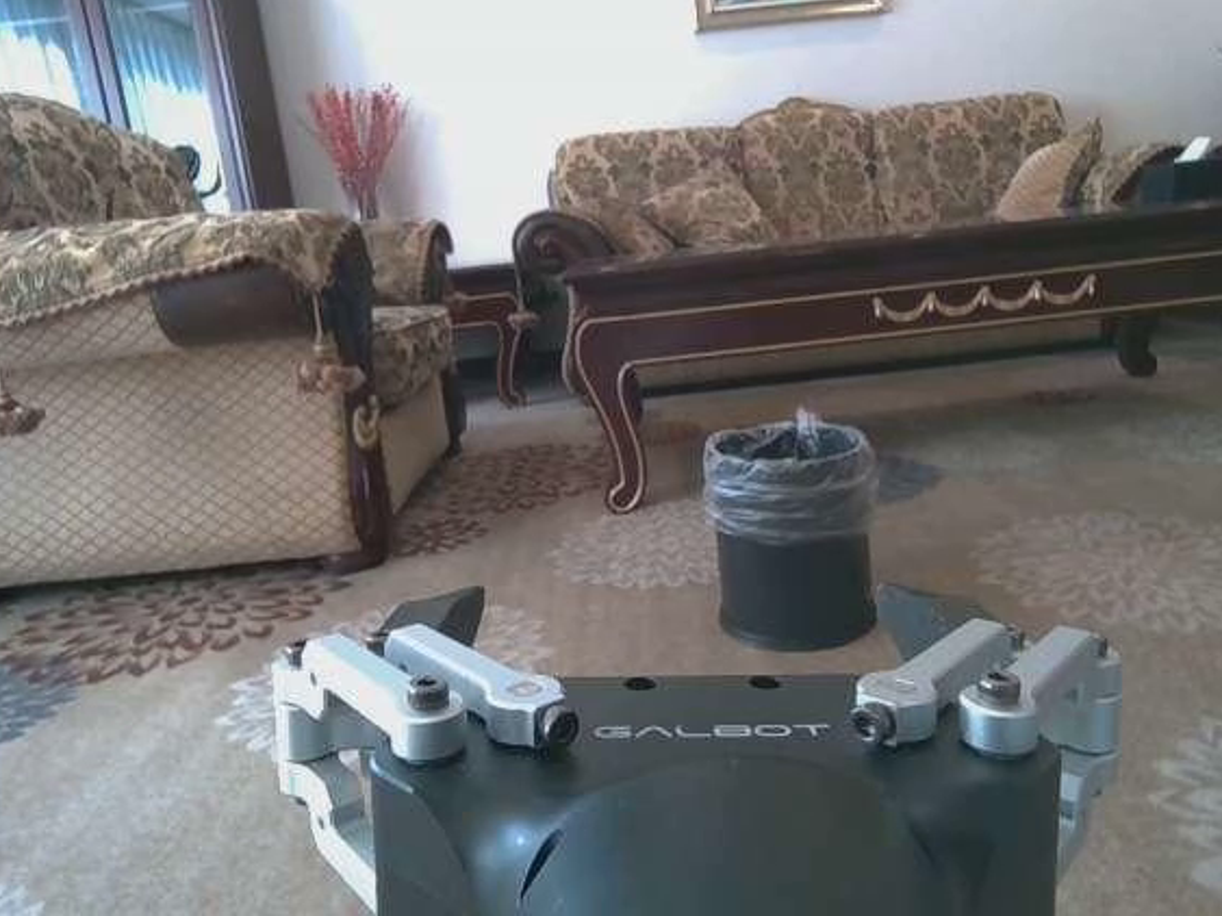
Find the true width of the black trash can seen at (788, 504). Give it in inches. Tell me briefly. Best guess: 7.7 in.
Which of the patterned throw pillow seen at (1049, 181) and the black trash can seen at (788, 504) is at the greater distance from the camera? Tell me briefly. the patterned throw pillow
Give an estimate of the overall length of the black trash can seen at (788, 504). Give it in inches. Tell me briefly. I make the black trash can seen at (788, 504) about 13.3 in.
